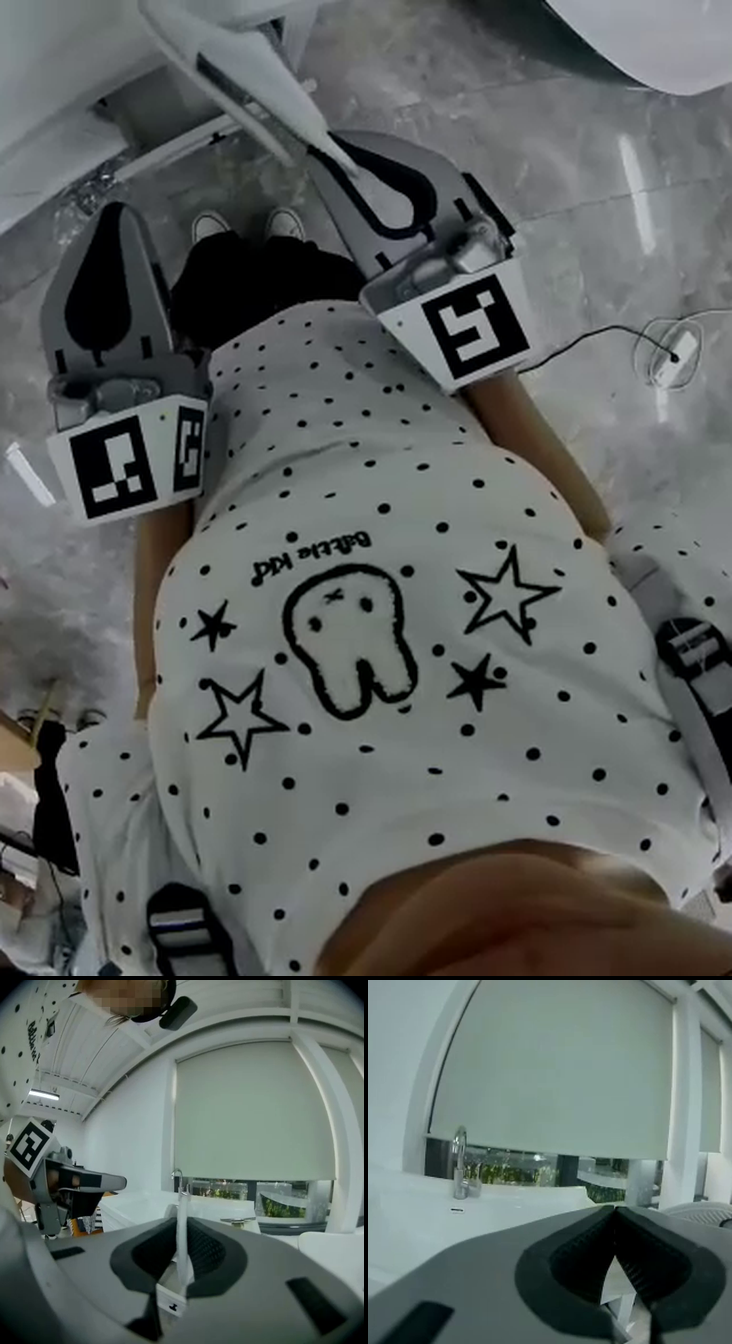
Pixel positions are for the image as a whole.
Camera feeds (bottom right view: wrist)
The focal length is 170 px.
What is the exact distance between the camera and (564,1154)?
0.962 metres

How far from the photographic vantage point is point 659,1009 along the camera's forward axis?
0.897 meters

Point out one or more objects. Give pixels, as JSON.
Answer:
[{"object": "sink", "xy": [383, 1214]}]

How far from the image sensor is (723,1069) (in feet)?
3.888

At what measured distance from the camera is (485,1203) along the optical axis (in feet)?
2.181

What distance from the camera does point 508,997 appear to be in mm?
723

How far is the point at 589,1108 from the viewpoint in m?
0.939

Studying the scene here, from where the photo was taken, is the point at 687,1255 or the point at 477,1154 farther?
the point at 477,1154

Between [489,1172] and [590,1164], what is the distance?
2.501 feet

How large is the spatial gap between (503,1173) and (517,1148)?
0.350 metres

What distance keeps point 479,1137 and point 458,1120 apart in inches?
4.91

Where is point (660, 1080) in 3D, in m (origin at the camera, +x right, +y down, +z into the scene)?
(0.806, -0.607, 1.016)

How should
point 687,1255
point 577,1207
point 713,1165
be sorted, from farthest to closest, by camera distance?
point 713,1165, point 577,1207, point 687,1255

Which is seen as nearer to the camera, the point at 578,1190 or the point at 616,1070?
the point at 578,1190

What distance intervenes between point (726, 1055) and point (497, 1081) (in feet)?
8.323

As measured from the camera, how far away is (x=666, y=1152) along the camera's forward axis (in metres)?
1.139

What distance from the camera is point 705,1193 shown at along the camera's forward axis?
160.1 cm

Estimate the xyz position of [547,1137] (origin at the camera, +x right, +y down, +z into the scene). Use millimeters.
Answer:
(-17, -126, 920)
